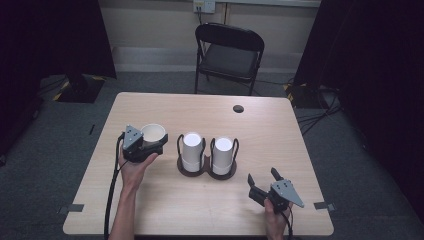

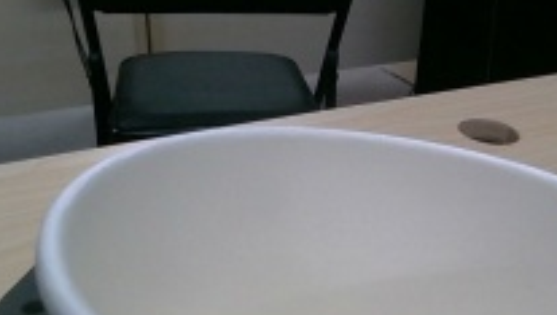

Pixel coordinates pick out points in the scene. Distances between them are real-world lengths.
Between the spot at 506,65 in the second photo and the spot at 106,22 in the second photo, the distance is 103.0 centimeters.
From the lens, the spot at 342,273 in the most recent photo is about 10.7 centimeters away.
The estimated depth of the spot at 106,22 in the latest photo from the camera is 143.6 centimeters.
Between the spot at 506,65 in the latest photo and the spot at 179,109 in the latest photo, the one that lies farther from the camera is the spot at 506,65 in the latest photo.
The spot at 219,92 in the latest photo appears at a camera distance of 113.4 centimeters.
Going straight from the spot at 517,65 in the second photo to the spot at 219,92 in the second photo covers 84.5 centimeters.
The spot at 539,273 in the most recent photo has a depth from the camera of 9.2 centimeters.
